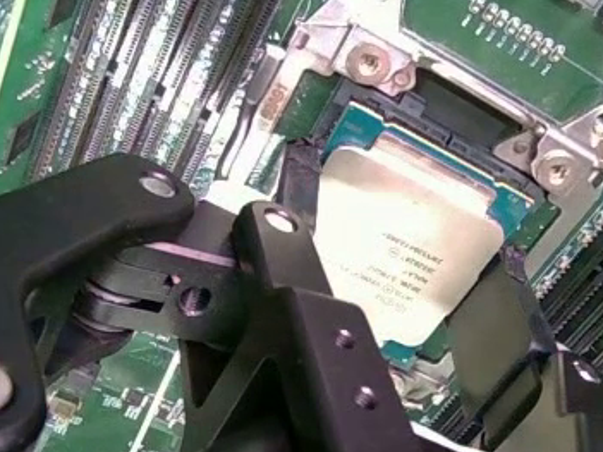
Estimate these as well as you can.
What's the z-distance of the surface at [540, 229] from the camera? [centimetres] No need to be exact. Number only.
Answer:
15
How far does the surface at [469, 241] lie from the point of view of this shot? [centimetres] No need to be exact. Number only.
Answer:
15
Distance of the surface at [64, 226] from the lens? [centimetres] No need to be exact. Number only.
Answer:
9
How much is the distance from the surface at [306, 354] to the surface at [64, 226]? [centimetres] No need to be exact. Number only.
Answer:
4
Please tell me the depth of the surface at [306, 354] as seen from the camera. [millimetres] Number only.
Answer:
78
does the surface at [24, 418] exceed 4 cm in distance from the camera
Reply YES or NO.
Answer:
YES
